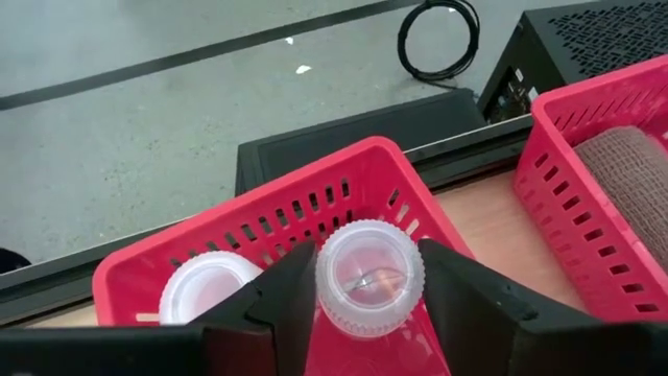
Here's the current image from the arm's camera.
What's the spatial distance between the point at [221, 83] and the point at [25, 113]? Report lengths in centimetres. about 75.7 cm
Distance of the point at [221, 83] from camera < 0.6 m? no
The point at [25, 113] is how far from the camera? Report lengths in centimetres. about 127.2 cm
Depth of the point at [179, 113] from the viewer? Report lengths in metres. about 1.228 m
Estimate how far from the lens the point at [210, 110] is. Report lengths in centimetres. about 122.6 cm
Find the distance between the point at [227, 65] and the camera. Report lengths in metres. about 1.310 m
